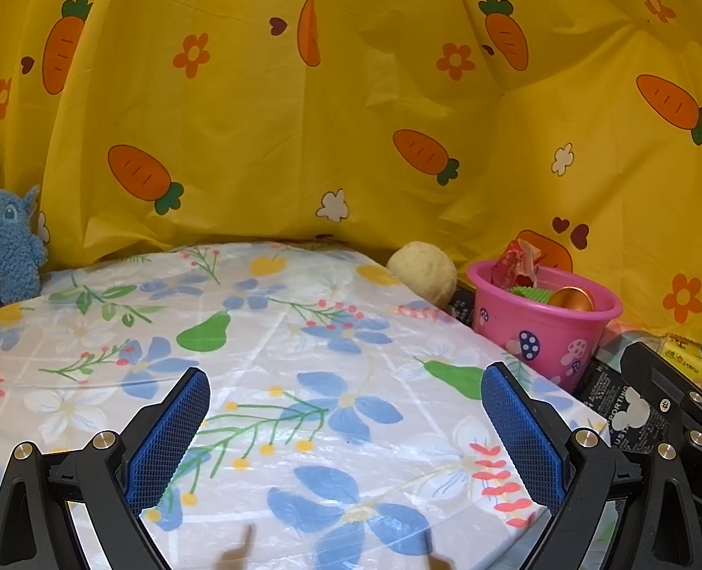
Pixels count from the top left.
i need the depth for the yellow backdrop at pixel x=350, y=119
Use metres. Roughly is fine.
0.57 meters
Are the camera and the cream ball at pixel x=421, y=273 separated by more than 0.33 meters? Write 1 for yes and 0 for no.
1
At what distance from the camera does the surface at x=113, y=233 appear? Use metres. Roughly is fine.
0.46 meters
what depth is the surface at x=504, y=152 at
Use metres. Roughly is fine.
0.66 meters
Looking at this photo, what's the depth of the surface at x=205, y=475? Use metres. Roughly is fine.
0.19 meters
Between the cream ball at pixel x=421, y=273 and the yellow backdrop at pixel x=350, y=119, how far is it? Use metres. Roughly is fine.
0.31 meters
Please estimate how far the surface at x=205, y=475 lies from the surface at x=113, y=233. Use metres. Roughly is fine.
0.45 meters
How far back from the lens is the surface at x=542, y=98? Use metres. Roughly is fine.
0.54 meters
